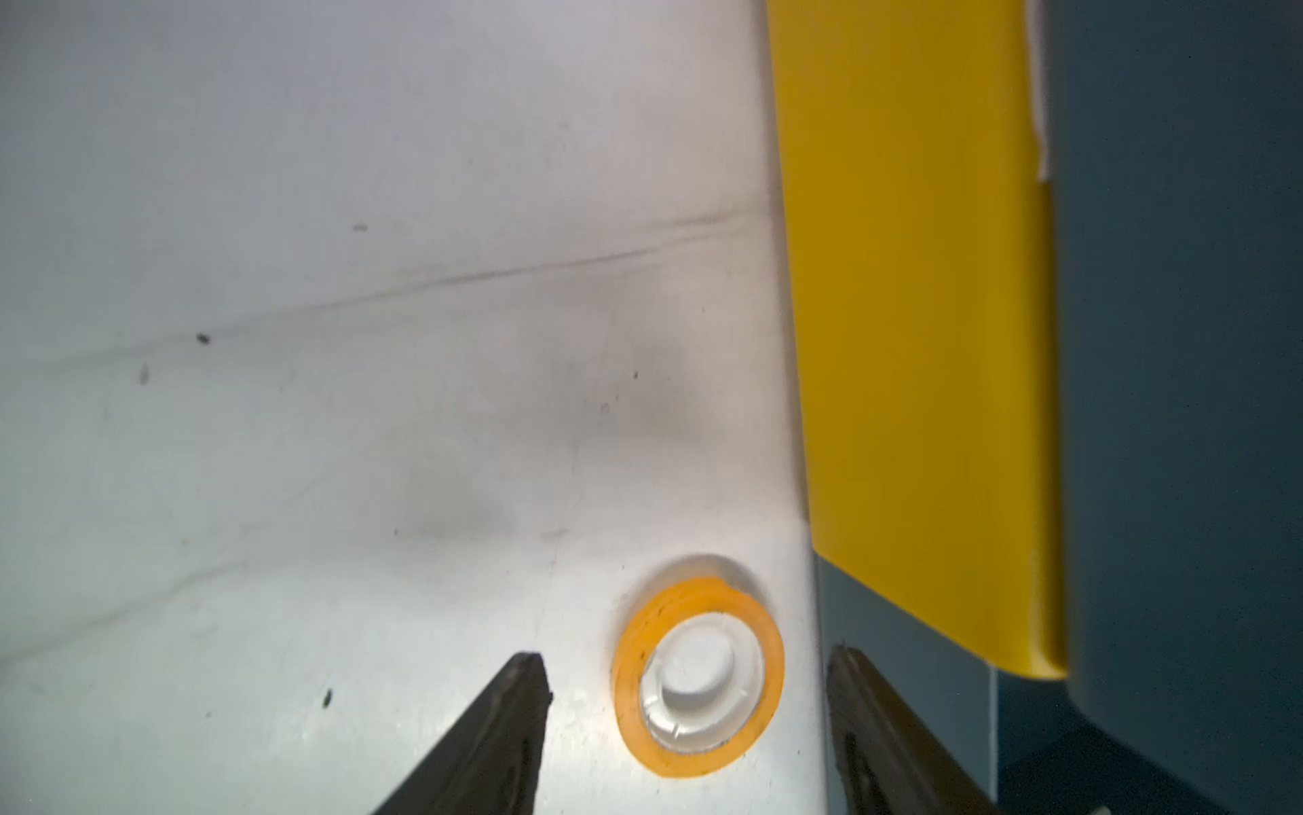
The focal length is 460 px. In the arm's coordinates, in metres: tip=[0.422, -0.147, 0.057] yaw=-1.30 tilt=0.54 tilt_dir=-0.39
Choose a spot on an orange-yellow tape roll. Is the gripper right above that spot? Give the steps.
Orange-yellow tape roll: pixel (703, 595)
Where the gripper would land: (622, 588)
Offset right in the image: about 0.023 m
Offset up in the image: about -0.003 m
Image right, in the arm's axes = (cos(yaw), sin(yaw)) = (cos(-1.30), sin(-1.30)) = (0.267, -0.964)
Image up, in the arm's axes = (-sin(yaw), cos(yaw)) = (0.964, 0.267)
Move = offset right * image right + offset up * image up = 0.023 * (0.267, -0.964) + (-0.003) * (0.964, 0.267) = (0.003, -0.023) m
Target = tip + move = (0.422, -0.147) + (0.003, -0.023) = (0.425, -0.170) m
Distance to move = sqrt(0.003^2 + (-0.023)^2) = 0.023 m
Lined up (within 0.02 m)? 0.023 >= 0.02, so no
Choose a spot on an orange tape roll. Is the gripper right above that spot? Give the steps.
Orange tape roll: pixel (699, 652)
Where the gripper would land: (622, 588)
Offset right in the image: about 0.025 m
Offset up in the image: about -0.023 m
Image right, in the arm's axes = (cos(yaw), sin(yaw)) = (cos(-1.30), sin(-1.30)) = (0.267, -0.964)
Image up, in the arm's axes = (-sin(yaw), cos(yaw)) = (0.964, 0.267)
Move = offset right * image right + offset up * image up = 0.025 * (0.267, -0.964) + (-0.023) * (0.964, 0.267) = (-0.015, -0.030) m
Target = tip + move = (0.422, -0.147) + (-0.015, -0.030) = (0.407, -0.177) m
Distance to move = sqrt((-0.015)^2 + (-0.030)^2) = 0.034 m
Lined up (within 0.02 m)? 0.034 >= 0.02, so no
